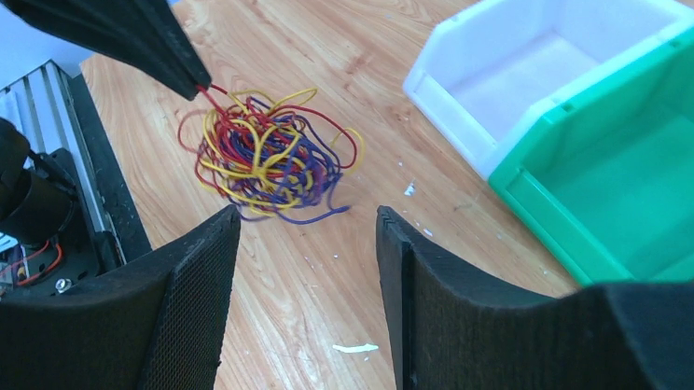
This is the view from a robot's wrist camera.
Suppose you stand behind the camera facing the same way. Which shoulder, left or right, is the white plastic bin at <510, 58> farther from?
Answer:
Left.
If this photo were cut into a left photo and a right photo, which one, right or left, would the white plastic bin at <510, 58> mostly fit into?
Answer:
Right.
